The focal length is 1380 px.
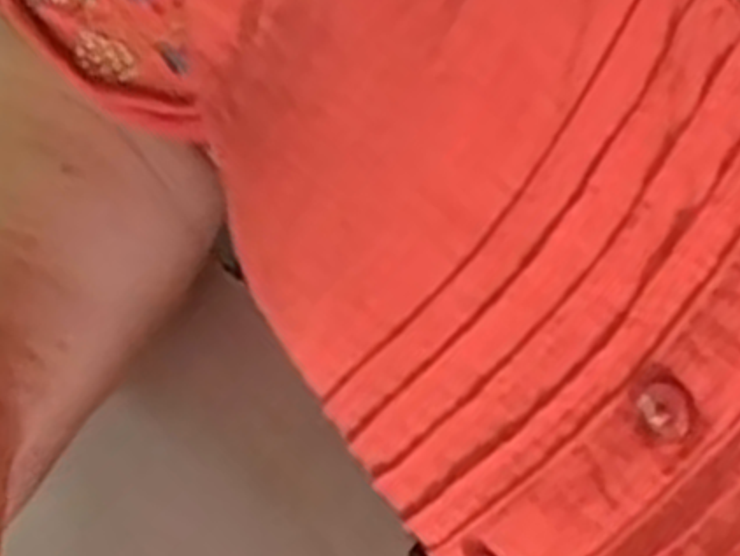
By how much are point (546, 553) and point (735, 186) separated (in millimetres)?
91

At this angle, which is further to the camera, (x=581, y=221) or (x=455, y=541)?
(x=455, y=541)

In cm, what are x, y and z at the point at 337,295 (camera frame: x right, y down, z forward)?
(-0.7, 0.4, 30.9)

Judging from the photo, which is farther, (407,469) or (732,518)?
(407,469)

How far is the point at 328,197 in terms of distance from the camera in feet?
1.000

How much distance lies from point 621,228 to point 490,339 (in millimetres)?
38

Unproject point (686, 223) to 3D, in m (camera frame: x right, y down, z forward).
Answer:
(0.060, -0.010, 0.271)

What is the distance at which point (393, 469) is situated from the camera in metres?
0.327

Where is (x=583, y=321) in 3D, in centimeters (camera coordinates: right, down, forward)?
(4.4, 0.9, 29.0)

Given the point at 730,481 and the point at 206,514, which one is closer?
the point at 730,481

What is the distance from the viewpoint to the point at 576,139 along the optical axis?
0.275m

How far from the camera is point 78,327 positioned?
1.241ft

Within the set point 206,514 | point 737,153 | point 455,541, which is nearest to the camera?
point 737,153

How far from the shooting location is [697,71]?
0.254 meters

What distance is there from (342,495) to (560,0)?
21.5 centimetres

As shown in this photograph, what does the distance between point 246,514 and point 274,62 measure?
17.7 cm

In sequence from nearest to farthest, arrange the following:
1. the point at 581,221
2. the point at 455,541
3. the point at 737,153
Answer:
the point at 737,153, the point at 581,221, the point at 455,541

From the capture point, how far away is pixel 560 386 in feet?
0.969

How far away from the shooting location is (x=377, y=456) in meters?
0.330

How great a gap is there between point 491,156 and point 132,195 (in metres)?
0.155

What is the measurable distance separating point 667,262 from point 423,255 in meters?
0.052

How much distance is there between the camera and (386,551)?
42.6 cm

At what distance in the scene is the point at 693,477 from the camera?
0.278m
